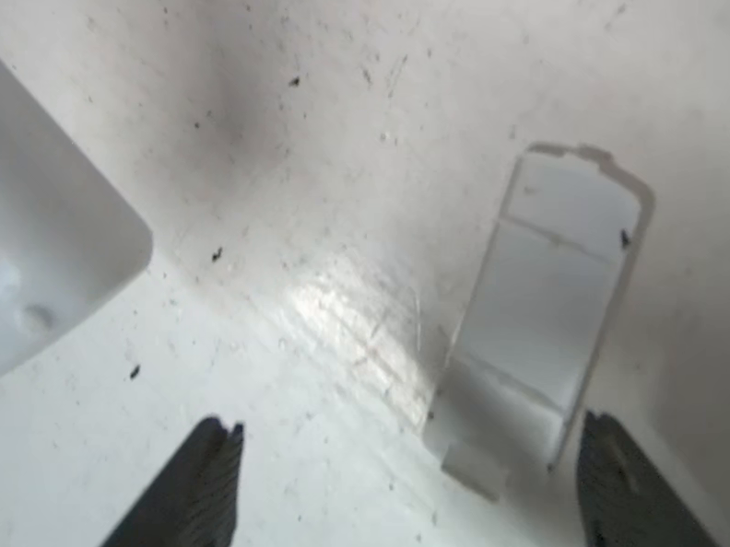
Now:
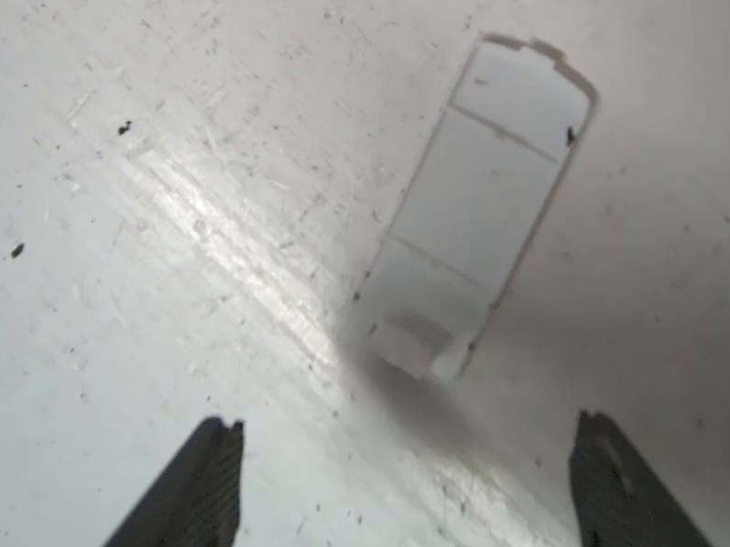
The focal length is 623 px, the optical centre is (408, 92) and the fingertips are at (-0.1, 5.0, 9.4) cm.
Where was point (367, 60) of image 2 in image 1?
[422, 176]
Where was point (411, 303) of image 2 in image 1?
[485, 422]
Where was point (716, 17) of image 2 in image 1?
out of view
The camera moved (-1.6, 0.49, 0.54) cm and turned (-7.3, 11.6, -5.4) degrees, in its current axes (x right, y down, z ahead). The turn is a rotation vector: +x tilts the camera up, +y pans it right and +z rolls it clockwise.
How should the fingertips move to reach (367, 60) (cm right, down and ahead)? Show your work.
Same point in image 1: (422, 176)
Lens distortion: small
Corrected for the turn = (422, 176) rotated by (7.3, -11.6, 5.4) degrees = (291, 92)
Disparity in x = 291 - 367 = -76 px
Pixels from centre = 291 - 408 = -117 px
Depth = (focal length * move right - pixels from centre * move ahead) / disparity = (623 * (-1.6) - (-117) * 0.54) / (-76) = (-996.8 - (-63.18)) / (-76) = -933.62 / (-76) = 12.3 cm
Right of the camera = (x - centre x) * depth / focal length = (367 - 408) * 12.3 / 623 = -0.8 cm
Down from the camera = (y - centre y) * depth / focal length = (60 - 92) * 12.3 / 623 = -0.6 cm
Offset = (right, down, depth) - fingertips = (-0.8, -0.6, 12.3) - (-0.1, 5.0, 9.4) = (-0.7, -5.6, 2.9) cm
Between the fingers? no
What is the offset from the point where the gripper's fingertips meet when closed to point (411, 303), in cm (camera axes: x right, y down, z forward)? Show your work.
Same point in image 1: (485, 422)
Lens distortion: small
Corrected for the turn = (485, 422) rotated by (7.3, -11.6, 5.4) degrees = (332, 326)
Disparity in x = 332 - 411 = -79 px
Pixels from centre = 332 - 408 = -76 px
Depth = (focal length * move right - pixels from centre * move ahead) / disparity = (623 * (-1.6) - (-76) * 0.54) / (-79) = (-996.8 - (-41.04)) / (-79) = -955.76 / (-79) = 12.1 cm
Right of the camera ≈ 0.1 cm
Down from the camera ≈ 3.8 cm
Offset = (right, down, depth) - fingertips = (0.1, 3.8, 12.1) - (-0.1, 5.0, 9.4) = (0.2, -1.2, 2.7) cm
Between the fingers? no
